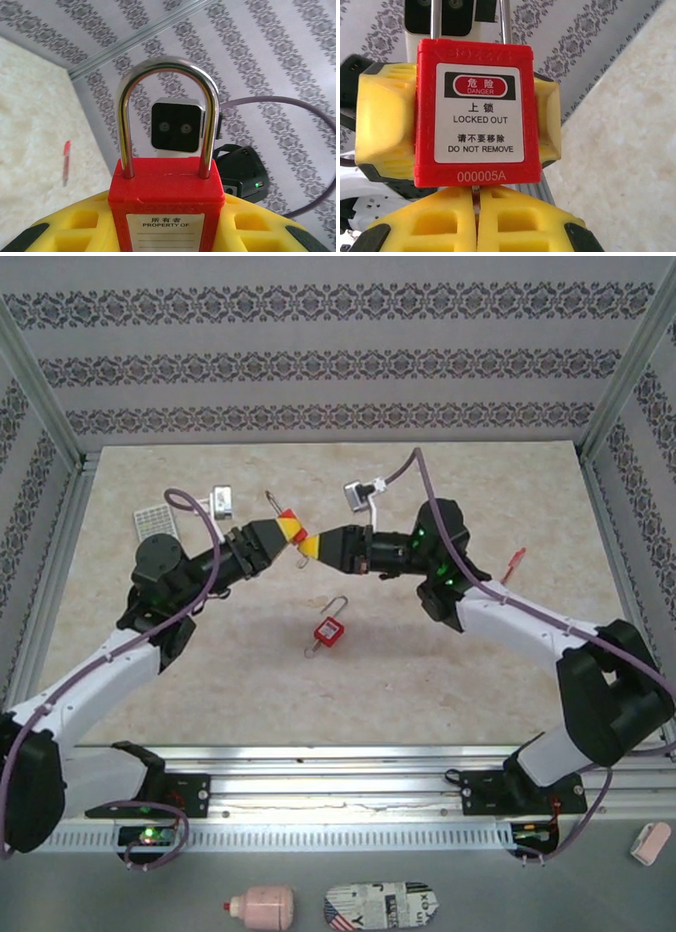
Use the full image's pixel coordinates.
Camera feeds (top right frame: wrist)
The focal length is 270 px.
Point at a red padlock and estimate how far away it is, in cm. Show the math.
Position in the image: (474, 124)
Endpoints: (417, 72), (532, 67)
Size in pixels = √((532 - 417)² + (72 - 67)²) = 115 px
Physical size ≈ 3.7 cm
Depth = focal length × physical size / size in pixels = 270 × 3.7 / 115 = 8.7 cm
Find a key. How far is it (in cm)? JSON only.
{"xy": [474, 186], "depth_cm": 8.4}
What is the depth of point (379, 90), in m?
0.091
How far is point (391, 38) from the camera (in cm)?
64.9
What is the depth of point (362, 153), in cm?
9.6
